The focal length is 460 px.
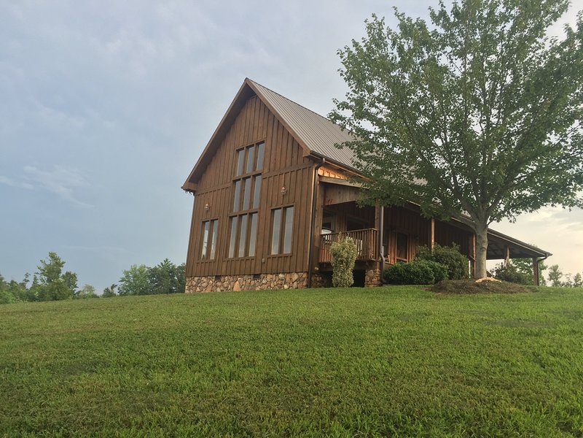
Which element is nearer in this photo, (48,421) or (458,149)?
(48,421)

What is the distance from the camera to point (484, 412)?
351 cm

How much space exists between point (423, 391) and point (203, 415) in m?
1.83

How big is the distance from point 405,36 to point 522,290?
683cm

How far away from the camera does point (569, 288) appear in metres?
12.0

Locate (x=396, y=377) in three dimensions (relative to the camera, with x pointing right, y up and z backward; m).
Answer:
(0.97, -1.46, -4.26)

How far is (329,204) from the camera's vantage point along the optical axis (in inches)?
611

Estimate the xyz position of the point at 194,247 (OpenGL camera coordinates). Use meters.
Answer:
(-4.18, -1.21, -19.94)

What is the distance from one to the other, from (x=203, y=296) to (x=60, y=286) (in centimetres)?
1327

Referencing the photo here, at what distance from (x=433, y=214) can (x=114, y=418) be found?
35.6ft

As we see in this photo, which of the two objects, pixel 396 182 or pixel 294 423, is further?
pixel 396 182

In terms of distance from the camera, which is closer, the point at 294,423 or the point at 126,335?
the point at 294,423

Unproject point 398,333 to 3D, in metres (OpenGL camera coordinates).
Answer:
(1.39, -1.47, -5.96)

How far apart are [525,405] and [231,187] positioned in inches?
633

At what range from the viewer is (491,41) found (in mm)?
11070

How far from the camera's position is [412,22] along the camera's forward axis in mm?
11711

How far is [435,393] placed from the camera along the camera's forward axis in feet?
12.7

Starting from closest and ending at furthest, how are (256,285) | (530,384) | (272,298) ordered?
1. (530,384)
2. (272,298)
3. (256,285)

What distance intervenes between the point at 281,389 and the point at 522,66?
10370mm

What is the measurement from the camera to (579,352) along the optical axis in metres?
4.91

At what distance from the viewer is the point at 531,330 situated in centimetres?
599

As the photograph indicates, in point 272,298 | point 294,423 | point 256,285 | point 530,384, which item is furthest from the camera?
point 256,285

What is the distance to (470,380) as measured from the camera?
4.15 m
